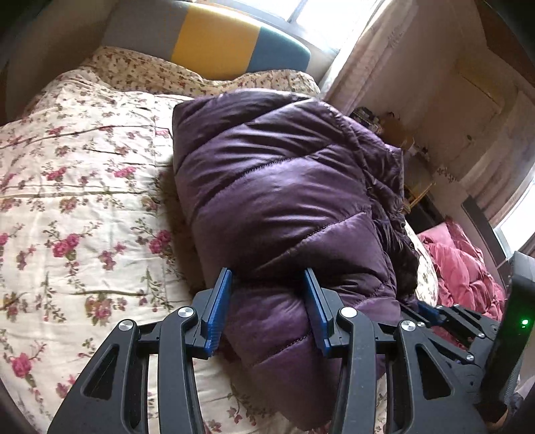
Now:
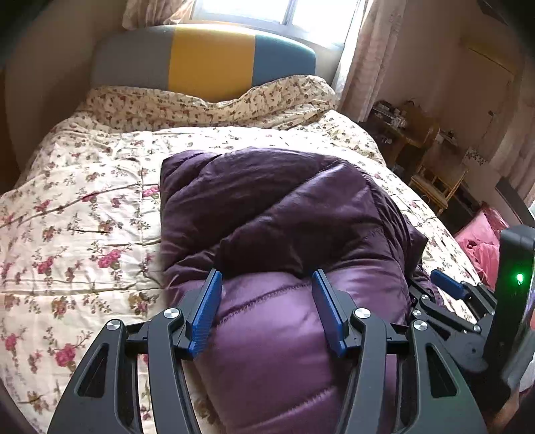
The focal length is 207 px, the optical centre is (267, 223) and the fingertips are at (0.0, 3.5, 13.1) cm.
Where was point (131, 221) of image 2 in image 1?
[145, 149]
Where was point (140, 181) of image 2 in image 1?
[153, 124]
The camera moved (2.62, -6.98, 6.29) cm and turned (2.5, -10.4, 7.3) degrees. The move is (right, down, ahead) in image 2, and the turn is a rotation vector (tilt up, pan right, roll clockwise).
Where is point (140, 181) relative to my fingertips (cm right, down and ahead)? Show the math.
Match in image 1: (153, 124)
Lens distortion: too large to triangulate
Depth ≈ 24.8 cm
Right of the camera ≈ -17.9 cm
Down from the camera ≈ -5.9 cm
Offset = (right, down, depth) - fingertips = (-17.9, -5.9, 24.8) - (0.0, 3.5, 13.1) = (-17.9, -9.4, 11.7) cm
Would the fingertips close on that exact spot? no
